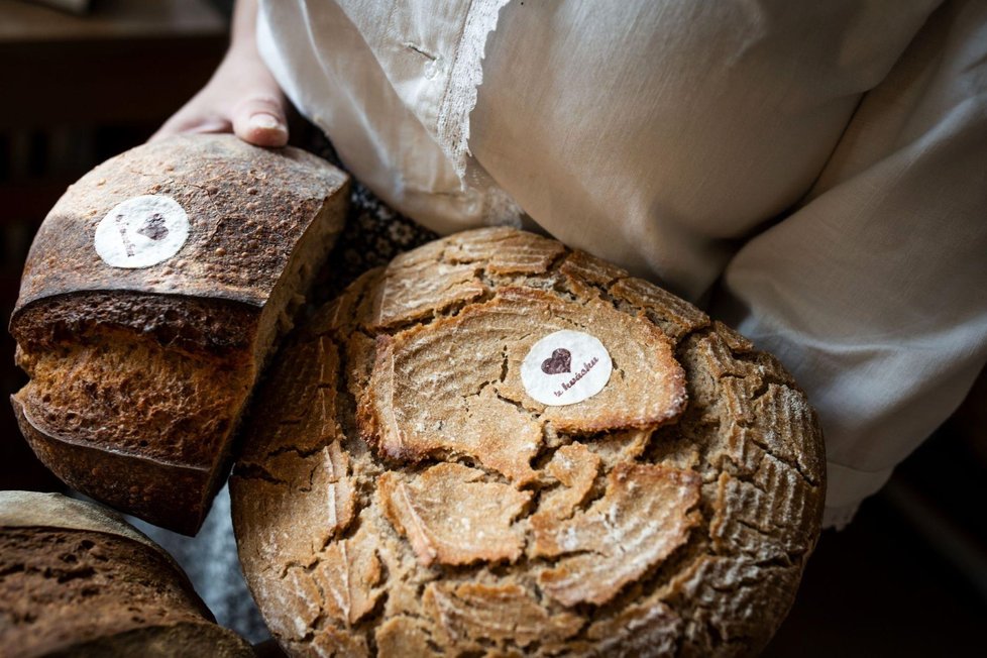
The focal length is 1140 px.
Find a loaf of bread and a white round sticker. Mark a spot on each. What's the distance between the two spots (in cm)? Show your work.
Loaf of bread: at (165, 314), depth ~ 48.9 cm
White round sticker: at (141, 231), depth ~ 50.5 cm
Offset in the image plane ~ 4.0 cm
Depth offset = 50.5 - 48.9 = 1.6 cm
Straight-line distance = sqrt(offset in the image plane**2 + depth offset**2) = sqrt(4.0**2 + 1.6**2) = 4.3 cm
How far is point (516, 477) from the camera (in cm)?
48.7
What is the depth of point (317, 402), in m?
0.52
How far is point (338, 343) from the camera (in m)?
0.54
